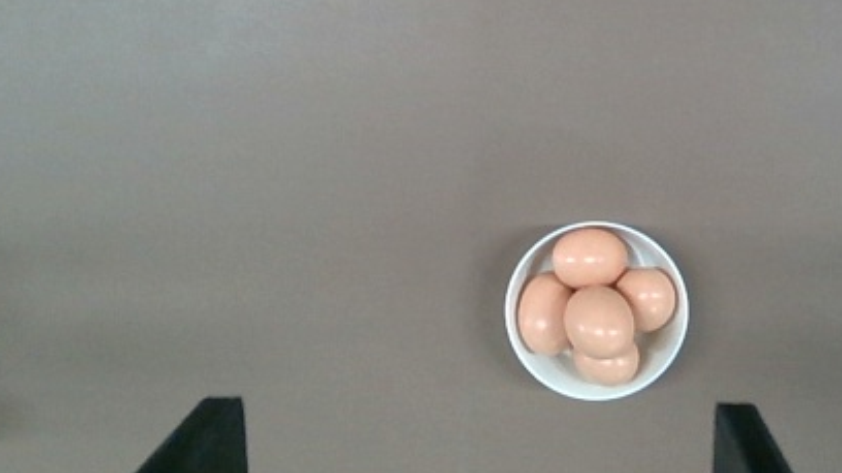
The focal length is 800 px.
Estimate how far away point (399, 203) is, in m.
0.562
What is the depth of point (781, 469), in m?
0.123
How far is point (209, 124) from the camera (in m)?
0.562
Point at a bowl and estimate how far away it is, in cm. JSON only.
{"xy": [556, 372], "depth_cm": 52.8}
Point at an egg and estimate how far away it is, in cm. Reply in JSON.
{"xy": [646, 290], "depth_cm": 52.0}
